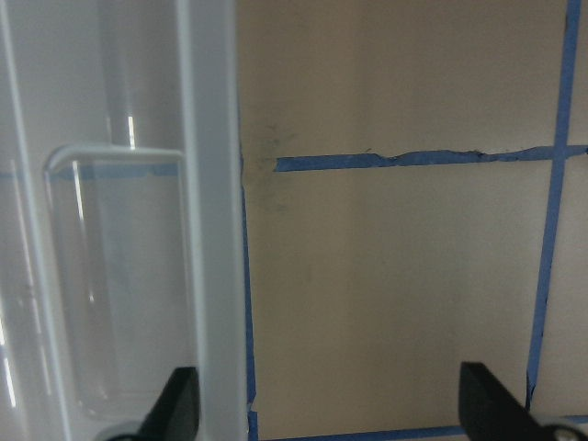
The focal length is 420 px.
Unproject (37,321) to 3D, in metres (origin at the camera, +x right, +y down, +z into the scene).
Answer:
(-0.200, 0.079, 0.323)

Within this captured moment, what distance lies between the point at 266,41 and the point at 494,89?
0.16m

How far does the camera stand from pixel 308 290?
1.086 ft

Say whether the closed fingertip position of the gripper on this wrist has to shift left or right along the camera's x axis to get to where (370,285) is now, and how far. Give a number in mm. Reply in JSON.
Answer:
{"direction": "right", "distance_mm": 45}

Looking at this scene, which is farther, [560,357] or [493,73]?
[560,357]

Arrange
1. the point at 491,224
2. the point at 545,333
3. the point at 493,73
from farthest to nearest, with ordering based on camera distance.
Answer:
1. the point at 545,333
2. the point at 491,224
3. the point at 493,73

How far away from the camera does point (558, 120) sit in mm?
310

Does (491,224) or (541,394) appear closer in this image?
(491,224)

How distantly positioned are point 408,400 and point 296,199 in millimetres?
199

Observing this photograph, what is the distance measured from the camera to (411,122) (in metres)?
0.30

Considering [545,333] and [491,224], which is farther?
[545,333]

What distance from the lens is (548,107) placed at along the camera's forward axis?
1.008 ft

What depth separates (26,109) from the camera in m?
0.29

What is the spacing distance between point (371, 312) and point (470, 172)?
13.2cm

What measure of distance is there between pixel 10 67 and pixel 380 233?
28.0 cm

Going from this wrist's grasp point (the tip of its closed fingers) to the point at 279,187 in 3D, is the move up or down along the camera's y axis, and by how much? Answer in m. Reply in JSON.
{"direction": "up", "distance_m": 0.082}

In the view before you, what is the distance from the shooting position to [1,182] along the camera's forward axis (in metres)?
0.30

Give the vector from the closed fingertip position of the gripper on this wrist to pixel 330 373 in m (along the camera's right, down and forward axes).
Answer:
(0.015, 0.068, 0.190)

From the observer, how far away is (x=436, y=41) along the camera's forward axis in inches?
11.47

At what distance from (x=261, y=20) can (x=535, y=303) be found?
30.3 centimetres

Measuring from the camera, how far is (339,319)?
33.8cm

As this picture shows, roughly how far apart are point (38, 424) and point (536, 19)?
0.49 m

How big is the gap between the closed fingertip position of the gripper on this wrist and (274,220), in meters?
0.17

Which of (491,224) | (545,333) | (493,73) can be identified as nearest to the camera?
(493,73)

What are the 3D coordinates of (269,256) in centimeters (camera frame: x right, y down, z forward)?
(-2.3, 3.0, 32.2)

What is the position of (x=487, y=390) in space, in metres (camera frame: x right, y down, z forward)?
(0.055, 0.051, 0.125)

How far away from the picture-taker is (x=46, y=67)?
0.28 meters
